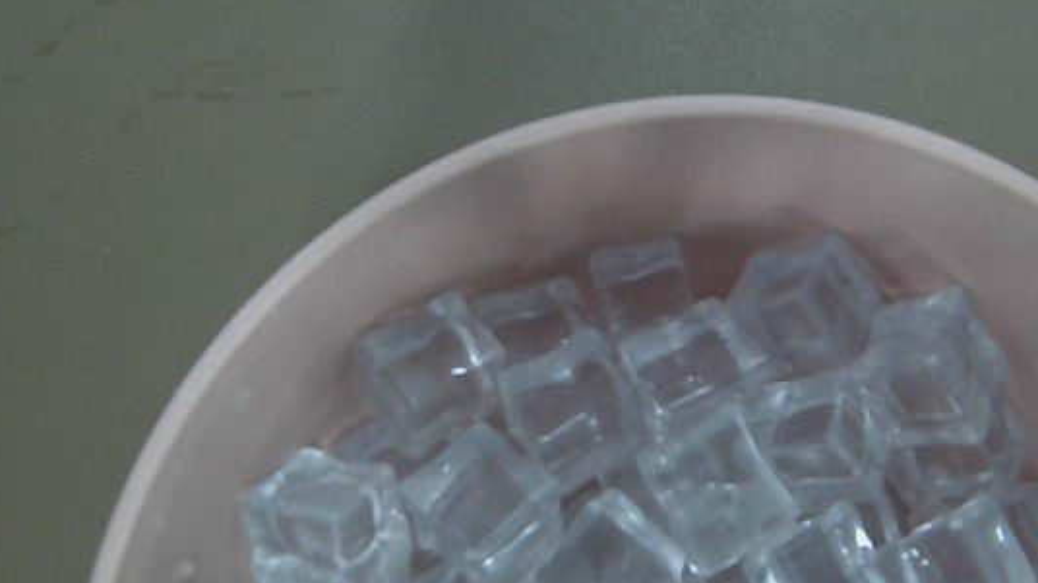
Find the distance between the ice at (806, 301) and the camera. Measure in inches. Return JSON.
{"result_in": 7.1}
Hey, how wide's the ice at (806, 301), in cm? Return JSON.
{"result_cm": 2.5}
